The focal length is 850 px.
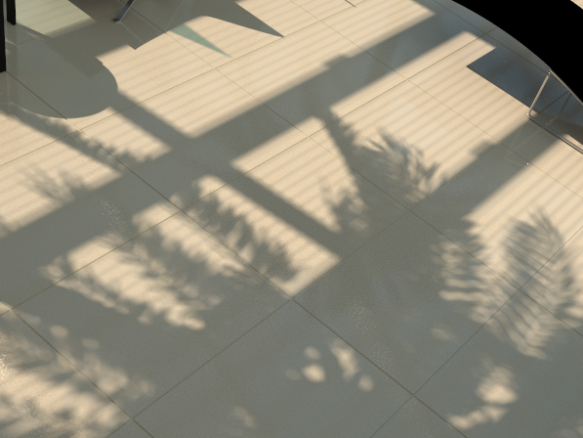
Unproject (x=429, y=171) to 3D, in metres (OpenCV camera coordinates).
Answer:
(0.89, -0.30, 5.55)

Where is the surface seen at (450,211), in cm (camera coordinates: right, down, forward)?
(99, -4, 531)

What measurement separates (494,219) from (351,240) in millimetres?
1030

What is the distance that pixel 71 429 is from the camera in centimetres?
364

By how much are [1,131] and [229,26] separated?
1.95 meters

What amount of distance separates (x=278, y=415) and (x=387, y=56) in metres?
3.35

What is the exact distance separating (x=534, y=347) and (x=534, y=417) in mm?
488

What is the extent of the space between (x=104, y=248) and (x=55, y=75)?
145 centimetres

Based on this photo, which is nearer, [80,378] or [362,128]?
[80,378]

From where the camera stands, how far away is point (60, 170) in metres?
4.81

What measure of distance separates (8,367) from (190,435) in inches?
34.4

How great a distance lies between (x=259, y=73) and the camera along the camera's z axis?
590cm

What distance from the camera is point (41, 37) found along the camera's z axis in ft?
18.5

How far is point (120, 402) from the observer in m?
3.80

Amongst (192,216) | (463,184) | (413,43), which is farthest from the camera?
(413,43)

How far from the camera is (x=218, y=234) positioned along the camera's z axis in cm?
472

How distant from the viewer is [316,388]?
4.09m

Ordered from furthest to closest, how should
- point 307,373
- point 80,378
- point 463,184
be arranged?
1. point 463,184
2. point 307,373
3. point 80,378

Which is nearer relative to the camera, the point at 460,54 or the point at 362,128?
the point at 362,128

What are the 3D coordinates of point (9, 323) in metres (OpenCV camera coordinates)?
(-1.32, 0.49, 3.99)

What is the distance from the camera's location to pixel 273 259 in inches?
184

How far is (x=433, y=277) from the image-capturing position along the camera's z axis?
191 inches

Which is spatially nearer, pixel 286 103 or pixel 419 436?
pixel 419 436
